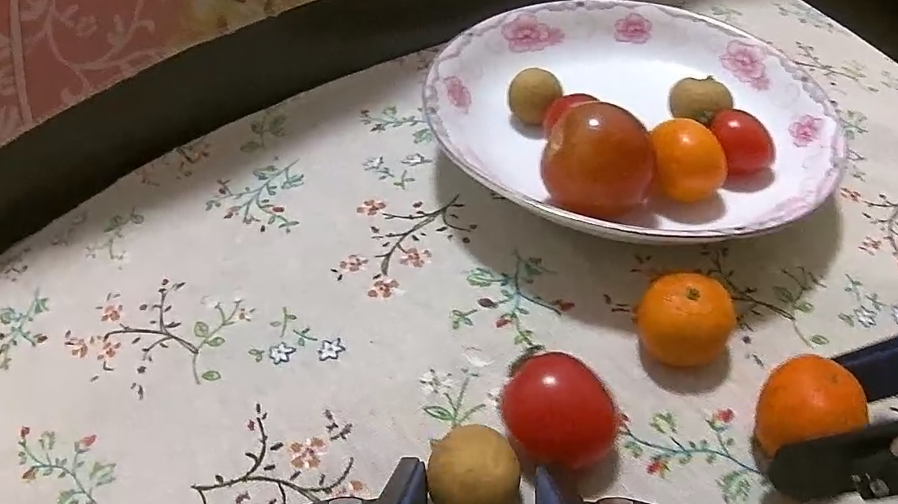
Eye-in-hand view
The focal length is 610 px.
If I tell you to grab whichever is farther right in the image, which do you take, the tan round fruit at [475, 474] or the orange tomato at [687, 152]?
the orange tomato

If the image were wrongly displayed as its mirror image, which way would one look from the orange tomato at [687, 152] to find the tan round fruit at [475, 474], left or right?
right

